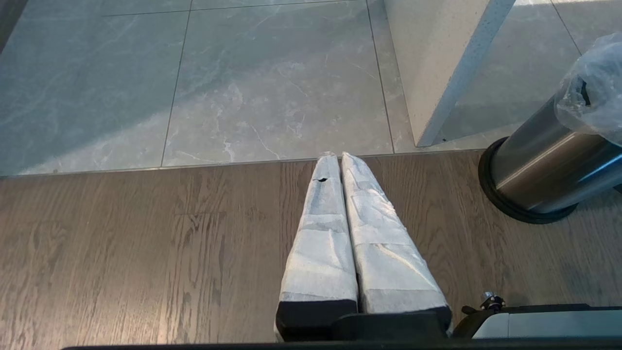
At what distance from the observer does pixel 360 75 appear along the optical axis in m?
0.947

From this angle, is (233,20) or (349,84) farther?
(233,20)

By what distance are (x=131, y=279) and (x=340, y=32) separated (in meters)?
0.924

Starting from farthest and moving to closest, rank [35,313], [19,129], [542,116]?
1. [19,129]
2. [35,313]
3. [542,116]

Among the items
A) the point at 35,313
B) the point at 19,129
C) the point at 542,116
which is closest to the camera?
the point at 542,116

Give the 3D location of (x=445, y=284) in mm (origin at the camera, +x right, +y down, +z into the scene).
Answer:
(292, 226, 680)

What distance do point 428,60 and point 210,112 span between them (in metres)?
0.591

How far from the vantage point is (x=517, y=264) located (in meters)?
0.695

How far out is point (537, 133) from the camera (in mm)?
595

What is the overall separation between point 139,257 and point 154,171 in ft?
0.733

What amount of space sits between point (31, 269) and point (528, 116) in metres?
1.309

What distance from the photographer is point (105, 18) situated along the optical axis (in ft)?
3.609

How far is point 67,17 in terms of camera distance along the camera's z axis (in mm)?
1109

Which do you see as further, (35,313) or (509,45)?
(509,45)

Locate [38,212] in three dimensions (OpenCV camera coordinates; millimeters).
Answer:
(-686, 81, 787)

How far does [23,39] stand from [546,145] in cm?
155.0

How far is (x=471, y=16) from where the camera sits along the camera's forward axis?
497 millimetres

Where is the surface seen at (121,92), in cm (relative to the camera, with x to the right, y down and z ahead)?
(-57.3, -26.5, 94.8)

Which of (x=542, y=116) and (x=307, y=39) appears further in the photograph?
(x=307, y=39)

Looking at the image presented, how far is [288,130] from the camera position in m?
0.869

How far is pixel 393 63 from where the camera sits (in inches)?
37.80

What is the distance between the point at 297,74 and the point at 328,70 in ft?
0.313

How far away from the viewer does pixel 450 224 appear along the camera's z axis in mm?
739
